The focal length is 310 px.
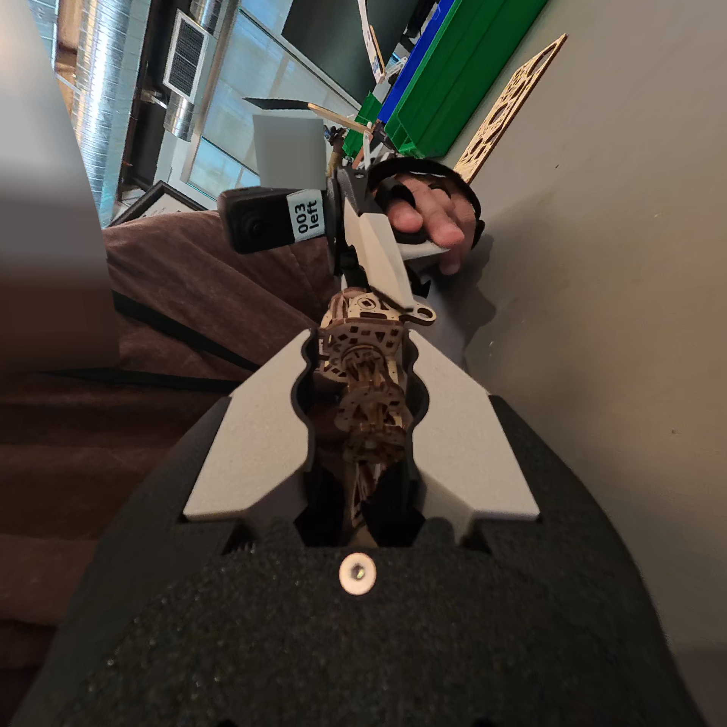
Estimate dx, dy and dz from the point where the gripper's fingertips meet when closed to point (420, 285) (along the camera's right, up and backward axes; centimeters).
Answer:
(4.9, 5.0, -10.3)

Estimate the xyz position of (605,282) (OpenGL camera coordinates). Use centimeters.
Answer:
(11.9, 4.0, -15.0)

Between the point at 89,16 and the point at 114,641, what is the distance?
4.042 meters

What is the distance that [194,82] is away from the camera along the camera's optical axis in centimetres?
349.4

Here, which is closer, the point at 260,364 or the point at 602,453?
the point at 602,453

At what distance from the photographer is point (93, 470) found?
223 mm

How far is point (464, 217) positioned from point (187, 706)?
257 mm

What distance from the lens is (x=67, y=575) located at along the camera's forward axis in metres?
0.191

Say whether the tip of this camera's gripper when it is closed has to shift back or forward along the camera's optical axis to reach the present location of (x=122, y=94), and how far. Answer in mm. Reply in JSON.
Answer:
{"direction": "forward", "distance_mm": 2568}

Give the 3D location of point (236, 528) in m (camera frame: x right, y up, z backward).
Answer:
(-0.025, -0.033, -0.060)

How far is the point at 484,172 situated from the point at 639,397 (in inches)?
12.78

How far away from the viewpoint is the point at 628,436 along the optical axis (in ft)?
0.371

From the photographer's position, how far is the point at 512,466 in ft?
0.235

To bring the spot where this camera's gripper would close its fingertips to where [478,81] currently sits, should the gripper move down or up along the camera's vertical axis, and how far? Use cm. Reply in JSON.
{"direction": "up", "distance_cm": 41.6}

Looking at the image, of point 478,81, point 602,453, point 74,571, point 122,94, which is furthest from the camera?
point 122,94

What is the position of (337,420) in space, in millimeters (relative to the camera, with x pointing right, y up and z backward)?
(-12, -26, -138)

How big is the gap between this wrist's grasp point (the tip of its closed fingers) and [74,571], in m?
0.238

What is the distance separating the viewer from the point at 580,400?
13.4 centimetres

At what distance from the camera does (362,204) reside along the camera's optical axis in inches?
6.80

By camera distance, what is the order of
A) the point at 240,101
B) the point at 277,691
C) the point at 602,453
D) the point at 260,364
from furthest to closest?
the point at 240,101 → the point at 260,364 → the point at 602,453 → the point at 277,691

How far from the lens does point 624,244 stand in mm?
151

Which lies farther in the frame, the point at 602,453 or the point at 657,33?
the point at 657,33

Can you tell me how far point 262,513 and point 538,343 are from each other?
16.4 centimetres

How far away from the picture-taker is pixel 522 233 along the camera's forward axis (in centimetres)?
22.8

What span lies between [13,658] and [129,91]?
4158 mm
